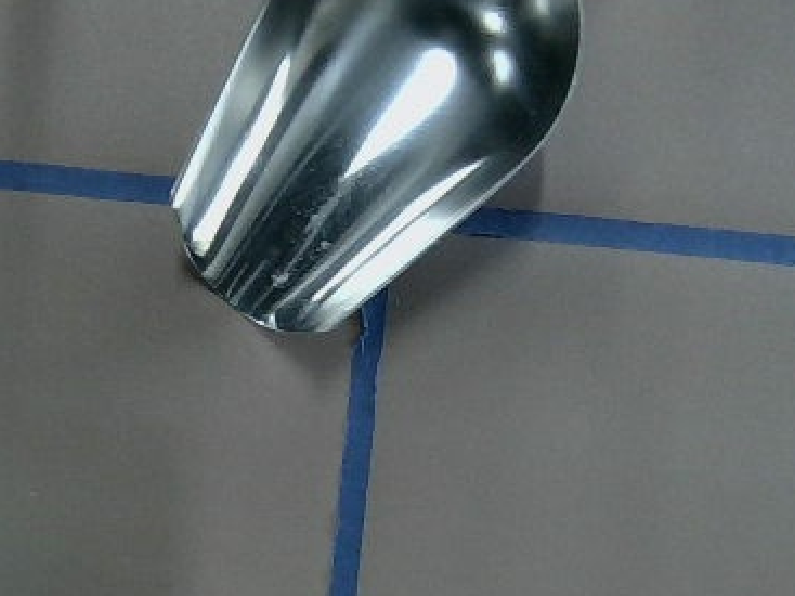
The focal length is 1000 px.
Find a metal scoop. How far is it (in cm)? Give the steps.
Pixel: (382, 113)
Endpoints: (246, 41), (506, 183)
Span in the image = sqrt((506 - 246)^2 + (183 - 41)^2) = 296 px
Real span ≈ 9.4 cm
Distance = focal length * real span / span in the image = 1000 * 9.4 / 296 = 31.8 cm
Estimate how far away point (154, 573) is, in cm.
35.7
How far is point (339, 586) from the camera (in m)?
0.35
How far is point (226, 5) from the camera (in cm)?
34.7
